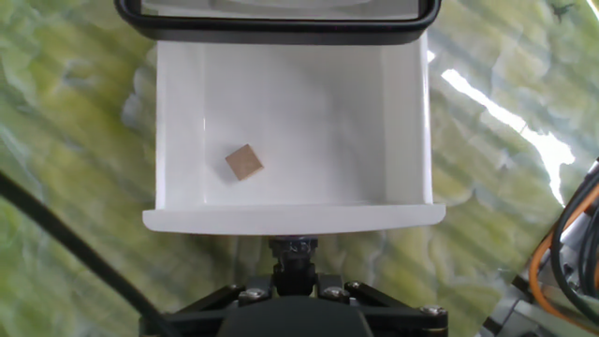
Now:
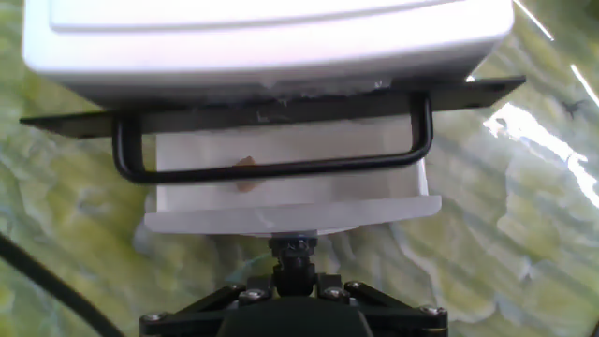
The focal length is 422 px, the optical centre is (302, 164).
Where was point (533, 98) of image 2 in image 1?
[524, 1]
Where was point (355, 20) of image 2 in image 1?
out of view
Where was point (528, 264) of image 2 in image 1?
[505, 156]
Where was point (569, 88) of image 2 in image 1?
out of view
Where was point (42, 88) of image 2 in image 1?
out of view
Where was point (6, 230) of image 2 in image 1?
out of view
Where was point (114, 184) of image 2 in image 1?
[102, 58]
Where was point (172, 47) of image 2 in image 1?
out of view
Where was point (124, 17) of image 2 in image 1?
out of view
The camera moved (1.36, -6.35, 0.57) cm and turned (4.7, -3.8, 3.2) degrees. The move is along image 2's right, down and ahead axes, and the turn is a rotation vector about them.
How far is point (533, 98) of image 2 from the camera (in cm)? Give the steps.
Same point in image 1: (524, 1)
Lens distortion: small
Without the rotation = (524, 1) rotated by (-4.7, 3.8, -3.2) degrees = (545, 22)
Parallax in y = 22 - 98 = -76 px
Pixels from centre = 22 - 164 = -142 px
Depth = (focal length * move down - pixels from centre * move ahead) / parallax = (422 * (-6.35) - (-142) * 0.57) / (-76) = (-2679.7 - (-80.94)) / (-76) = -2598.76 / (-76) = 34.2 cm
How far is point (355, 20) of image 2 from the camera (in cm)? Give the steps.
Same point in image 1: out of view, so can't triangulate
Depth by eye ~ 14.1 cm
